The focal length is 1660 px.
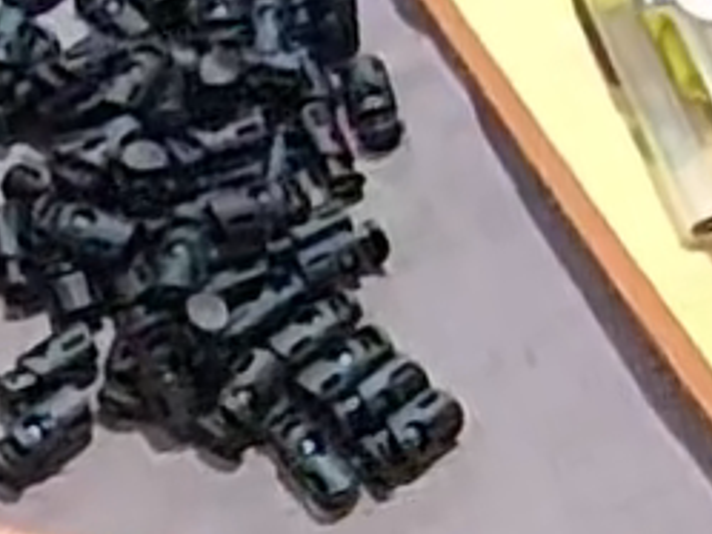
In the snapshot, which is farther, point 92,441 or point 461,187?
point 461,187

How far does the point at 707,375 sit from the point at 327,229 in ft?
0.34

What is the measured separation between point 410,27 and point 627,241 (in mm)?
92

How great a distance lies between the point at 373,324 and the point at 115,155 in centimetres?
8.0

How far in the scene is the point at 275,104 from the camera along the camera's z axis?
453 millimetres

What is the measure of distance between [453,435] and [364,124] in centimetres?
9.8

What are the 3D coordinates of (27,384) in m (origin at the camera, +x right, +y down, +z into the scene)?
(-0.080, 0.028, 0.402)

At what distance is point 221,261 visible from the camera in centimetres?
41.8

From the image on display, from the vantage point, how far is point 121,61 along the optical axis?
0.45 m

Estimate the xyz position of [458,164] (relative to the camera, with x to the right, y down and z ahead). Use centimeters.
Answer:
(2.8, -2.9, 46.4)

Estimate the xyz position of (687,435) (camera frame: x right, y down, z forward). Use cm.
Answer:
(8.2, 4.2, 42.6)

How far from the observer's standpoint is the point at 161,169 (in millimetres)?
429

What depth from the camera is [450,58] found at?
479 millimetres

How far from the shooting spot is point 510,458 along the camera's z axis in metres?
0.42

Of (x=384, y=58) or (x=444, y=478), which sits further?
(x=384, y=58)

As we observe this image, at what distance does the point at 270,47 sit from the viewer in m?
0.46

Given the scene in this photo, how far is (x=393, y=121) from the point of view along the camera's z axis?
467 mm

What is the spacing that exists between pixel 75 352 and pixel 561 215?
0.14 m

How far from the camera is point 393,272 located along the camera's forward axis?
1.456 ft

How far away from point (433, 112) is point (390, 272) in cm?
5.4
